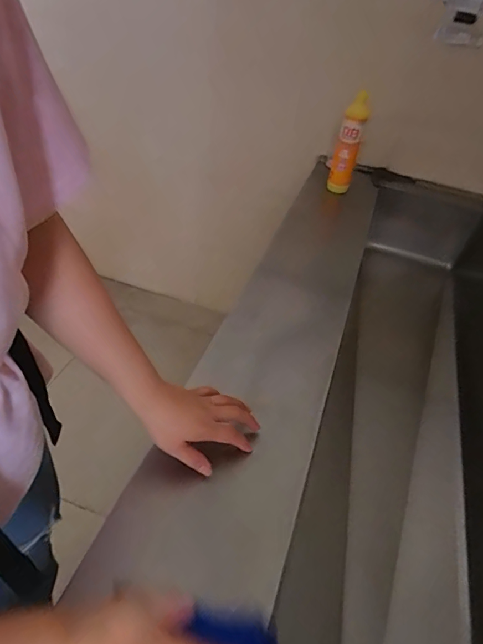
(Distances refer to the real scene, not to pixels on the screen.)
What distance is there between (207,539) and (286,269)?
1.00 meters

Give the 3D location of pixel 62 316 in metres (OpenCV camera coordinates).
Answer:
(-0.176, -0.005, 0.423)

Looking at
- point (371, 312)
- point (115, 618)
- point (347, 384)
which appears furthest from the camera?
point (371, 312)

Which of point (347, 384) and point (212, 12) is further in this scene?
point (212, 12)

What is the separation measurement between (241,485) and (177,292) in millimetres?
1223

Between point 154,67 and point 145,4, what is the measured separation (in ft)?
0.49

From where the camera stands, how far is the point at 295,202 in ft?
4.37

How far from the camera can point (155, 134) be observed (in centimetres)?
138.6

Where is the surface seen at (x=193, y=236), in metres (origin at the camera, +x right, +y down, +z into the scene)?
(-0.174, -0.307, 1.537)

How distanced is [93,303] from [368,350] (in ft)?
3.91

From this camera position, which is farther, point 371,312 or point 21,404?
point 371,312

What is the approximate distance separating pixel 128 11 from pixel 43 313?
1.18m

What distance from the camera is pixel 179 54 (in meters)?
1.23

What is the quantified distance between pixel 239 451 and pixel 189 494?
84 mm

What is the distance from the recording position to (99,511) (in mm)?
1284

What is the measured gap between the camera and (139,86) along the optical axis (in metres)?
1.30

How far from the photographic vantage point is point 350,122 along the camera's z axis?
1.03m

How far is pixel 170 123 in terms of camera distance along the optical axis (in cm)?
133.7

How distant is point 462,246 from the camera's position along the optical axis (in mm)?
1206

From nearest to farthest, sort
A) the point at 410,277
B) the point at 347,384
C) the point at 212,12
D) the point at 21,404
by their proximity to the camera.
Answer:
the point at 21,404, the point at 347,384, the point at 212,12, the point at 410,277

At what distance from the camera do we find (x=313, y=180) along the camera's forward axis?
1282 millimetres

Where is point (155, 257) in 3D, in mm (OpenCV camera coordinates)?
(-325, -245, 1628)

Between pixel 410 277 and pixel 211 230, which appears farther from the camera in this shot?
pixel 211 230
